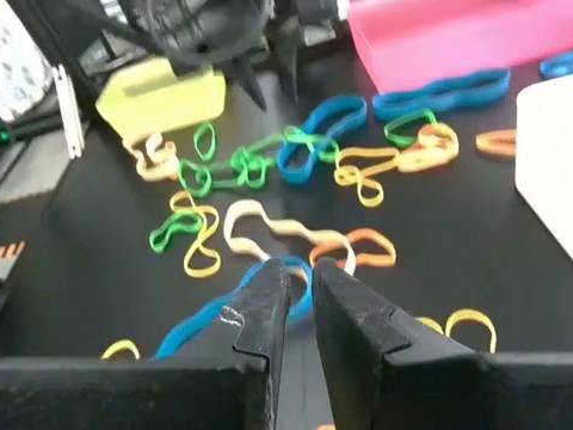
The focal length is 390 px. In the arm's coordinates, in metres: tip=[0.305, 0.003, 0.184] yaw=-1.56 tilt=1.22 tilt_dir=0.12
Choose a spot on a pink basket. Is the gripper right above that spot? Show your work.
Pink basket: at (427, 41)
Going straight down, the gripper lands: below the image
Offset right in the image ≈ 0.145 m
Offset up in the image ≈ 0.386 m
Image right, in the arm's axes = (cos(yaw), sin(yaw)) = (cos(-1.56), sin(-1.56)) = (0.011, -1.000)
Image up, in the arm's axes = (-sin(yaw), cos(yaw)) = (1.000, 0.011)
Move = offset right × image right + offset up × image up = 0.145 × (0.011, -1.000) + 0.386 × (1.000, 0.011) = (0.388, -0.141) m
Target = tip + move = (0.305, 0.003) + (0.388, -0.141) = (0.693, -0.138) m
Length of the move = √(0.388² + (-0.141)²) = 0.413 m
Lined up (within 0.02 m)? 0.413 ≥ 0.02, so no
